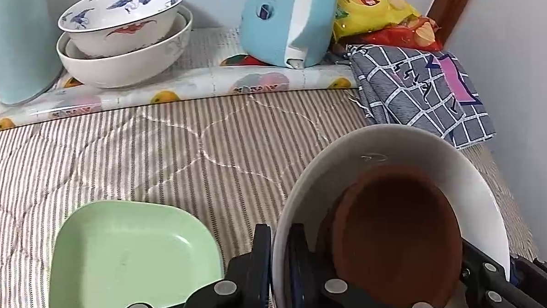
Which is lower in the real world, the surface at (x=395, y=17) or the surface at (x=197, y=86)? It's the surface at (x=197, y=86).
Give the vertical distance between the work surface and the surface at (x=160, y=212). It's 3.7 cm up.
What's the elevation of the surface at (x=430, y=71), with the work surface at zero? It's 6.6 cm up.
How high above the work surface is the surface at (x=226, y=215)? Its height is 0.0 cm.
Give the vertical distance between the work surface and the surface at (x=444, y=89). Its height is 5.3 cm.
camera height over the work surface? It's 25.7 cm up.
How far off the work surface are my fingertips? I'd estimate 13.3 cm.
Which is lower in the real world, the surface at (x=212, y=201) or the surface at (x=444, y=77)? It's the surface at (x=212, y=201).
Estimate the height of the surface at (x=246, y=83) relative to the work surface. Its height is 2.2 cm.
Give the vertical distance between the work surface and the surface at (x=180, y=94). Its height is 1.5 cm.
